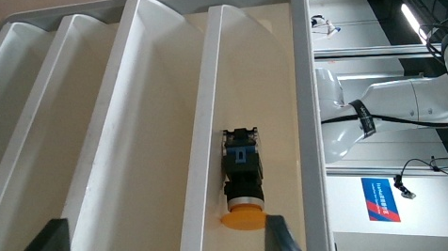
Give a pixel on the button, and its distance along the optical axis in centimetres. (244,185), 25.6cm
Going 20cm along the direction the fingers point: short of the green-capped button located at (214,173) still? I don't see a green-capped button.
